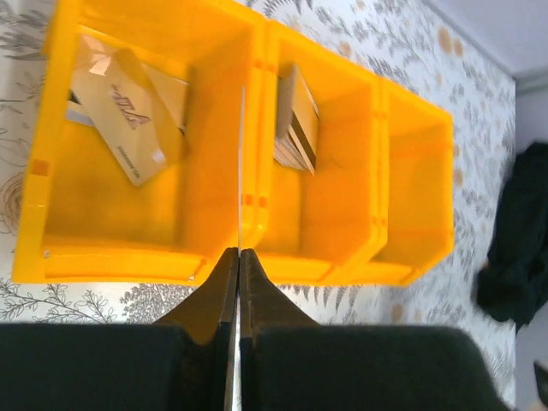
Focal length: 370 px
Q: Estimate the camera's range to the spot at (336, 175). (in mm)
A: Close to 322 mm.
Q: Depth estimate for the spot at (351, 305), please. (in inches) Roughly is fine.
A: About 15 in from the camera.
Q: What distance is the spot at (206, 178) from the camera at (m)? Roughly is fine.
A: The camera is 0.25 m from the spot at (206, 178).
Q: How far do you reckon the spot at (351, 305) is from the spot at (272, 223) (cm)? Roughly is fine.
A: approx 14 cm
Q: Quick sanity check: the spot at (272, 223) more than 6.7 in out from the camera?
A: yes
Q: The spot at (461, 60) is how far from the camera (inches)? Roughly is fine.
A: It's 23 in away.
